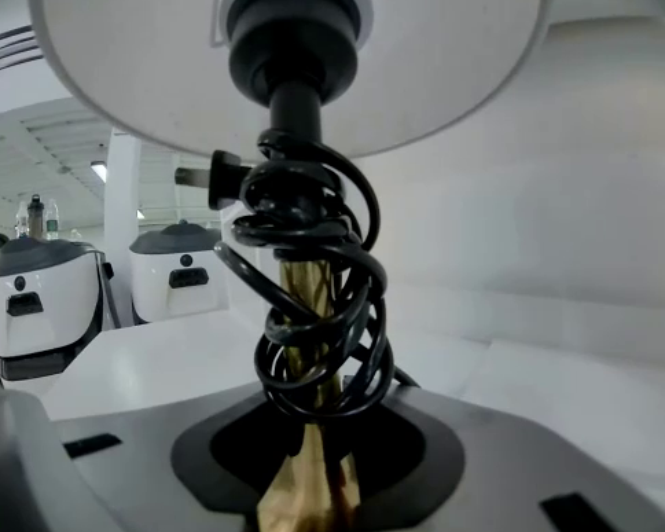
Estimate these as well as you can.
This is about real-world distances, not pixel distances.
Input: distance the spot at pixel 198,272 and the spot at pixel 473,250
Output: 95.1 cm.
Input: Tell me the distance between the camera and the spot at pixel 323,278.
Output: 8.0 cm.
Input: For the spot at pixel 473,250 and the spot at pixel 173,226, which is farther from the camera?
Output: The spot at pixel 173,226.
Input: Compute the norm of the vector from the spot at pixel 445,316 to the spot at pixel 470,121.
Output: 33.4 cm.
